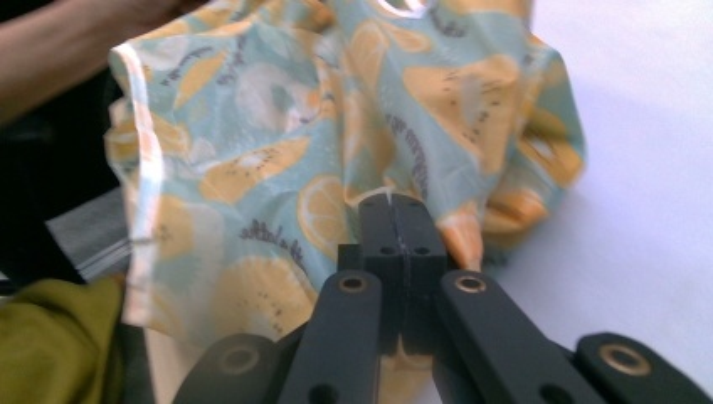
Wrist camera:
### What's the distance from my viewpoint to point <599, 364>? [centimeters] Spell it out.
Five centimetres.

### checking depth order, point <429, 307> or point <702, 217> nearer the camera?
Point <429, 307>.

### distance from point <644, 113> to point <436, 273>? [centimeters] Spell it out.
Twenty-five centimetres.

### Tell me if point <644, 113> is nearer to the camera than 13 centimetres. (Y/N)
N.

### Camera distance of point <436, 273>? [centimeters] Spell it out.
Eight centimetres.

### is point <634, 236> closer than 44 centimetres to the camera
(Y/N)
Y.

